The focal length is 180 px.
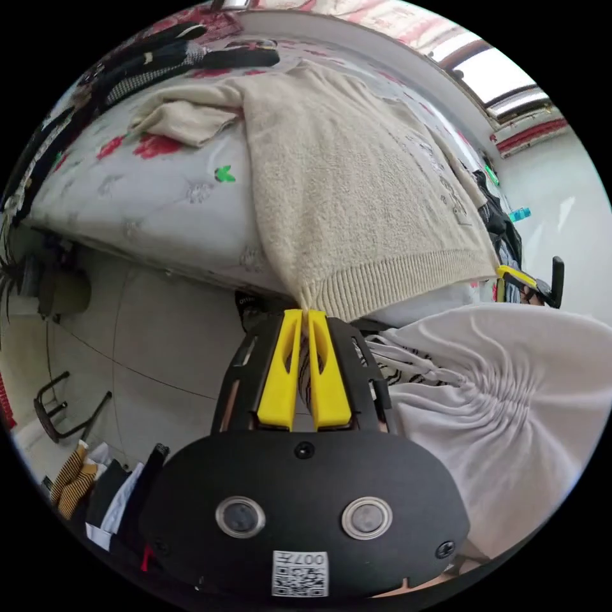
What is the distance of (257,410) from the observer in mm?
62

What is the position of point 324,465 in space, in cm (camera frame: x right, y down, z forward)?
(0.5, 4.7, 4.2)

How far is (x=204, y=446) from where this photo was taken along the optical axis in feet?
0.142

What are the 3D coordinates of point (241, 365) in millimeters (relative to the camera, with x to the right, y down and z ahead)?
(-31, 26, 79)

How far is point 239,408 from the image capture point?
0.062 metres

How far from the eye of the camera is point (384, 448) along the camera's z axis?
4.5 cm

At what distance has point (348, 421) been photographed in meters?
0.062

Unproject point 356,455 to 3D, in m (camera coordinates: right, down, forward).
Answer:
(0.015, 0.045, 0.044)

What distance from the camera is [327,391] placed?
7.1 centimetres

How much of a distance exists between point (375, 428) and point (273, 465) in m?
0.039

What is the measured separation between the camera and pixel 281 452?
4.5 centimetres

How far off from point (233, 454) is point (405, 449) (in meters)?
0.056

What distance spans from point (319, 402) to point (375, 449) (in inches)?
1.13

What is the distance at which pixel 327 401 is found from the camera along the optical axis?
0.067 m

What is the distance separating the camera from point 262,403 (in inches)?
2.55
